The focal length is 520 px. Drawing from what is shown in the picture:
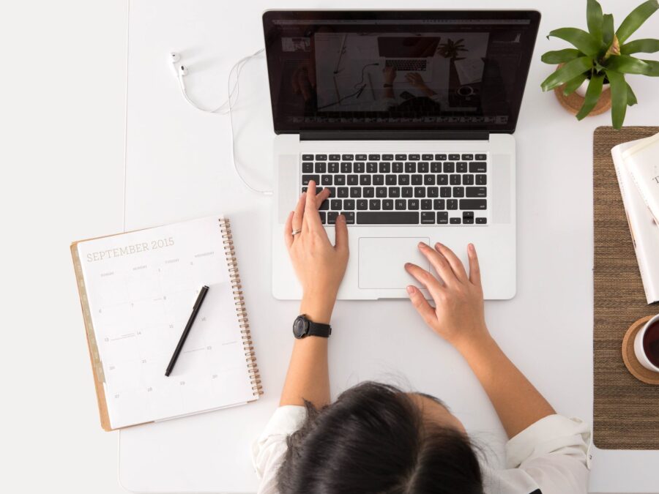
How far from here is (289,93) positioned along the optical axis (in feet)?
2.48

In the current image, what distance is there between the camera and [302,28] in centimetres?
66

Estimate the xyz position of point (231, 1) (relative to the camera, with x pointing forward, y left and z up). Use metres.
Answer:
(0.86, 0.16, 0.40)

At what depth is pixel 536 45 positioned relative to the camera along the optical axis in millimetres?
836

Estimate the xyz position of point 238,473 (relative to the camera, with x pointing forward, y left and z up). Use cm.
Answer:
(77, 13, -33)

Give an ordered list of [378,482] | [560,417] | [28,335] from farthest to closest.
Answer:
[28,335] > [560,417] > [378,482]

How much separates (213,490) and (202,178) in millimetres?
476

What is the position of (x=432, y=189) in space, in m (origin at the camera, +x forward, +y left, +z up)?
(0.79, -0.16, 0.09)

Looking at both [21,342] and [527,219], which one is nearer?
[527,219]

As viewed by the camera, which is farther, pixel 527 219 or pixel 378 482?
pixel 527 219

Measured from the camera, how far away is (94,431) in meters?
1.08

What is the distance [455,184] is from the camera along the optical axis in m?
0.79

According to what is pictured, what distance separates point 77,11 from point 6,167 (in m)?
0.32

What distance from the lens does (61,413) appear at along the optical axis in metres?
1.07

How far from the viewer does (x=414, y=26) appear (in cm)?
65

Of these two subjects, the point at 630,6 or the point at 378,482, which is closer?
the point at 378,482

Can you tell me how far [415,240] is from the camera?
792 millimetres

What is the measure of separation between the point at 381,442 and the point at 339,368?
224 millimetres

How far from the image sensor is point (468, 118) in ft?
2.55

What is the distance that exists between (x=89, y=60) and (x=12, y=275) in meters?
0.45

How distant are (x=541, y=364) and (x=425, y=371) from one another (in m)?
0.17

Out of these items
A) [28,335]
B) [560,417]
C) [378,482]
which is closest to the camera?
[378,482]

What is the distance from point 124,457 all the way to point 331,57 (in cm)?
65
